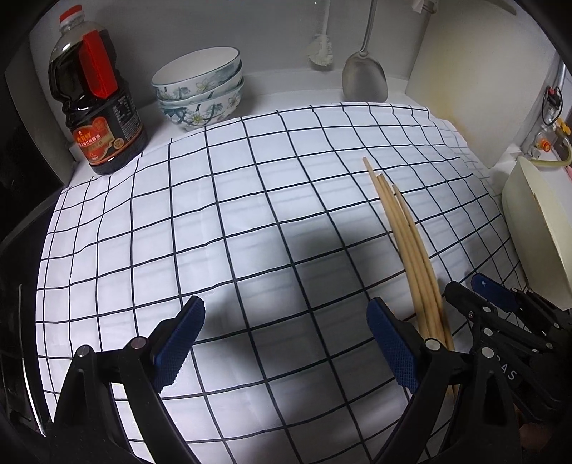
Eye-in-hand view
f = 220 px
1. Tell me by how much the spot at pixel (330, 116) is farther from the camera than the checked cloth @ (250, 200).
5.6 cm
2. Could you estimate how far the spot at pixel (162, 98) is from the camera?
19.2 cm
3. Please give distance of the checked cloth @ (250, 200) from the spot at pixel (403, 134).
25.7 cm
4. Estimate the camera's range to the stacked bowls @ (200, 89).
18.7 cm
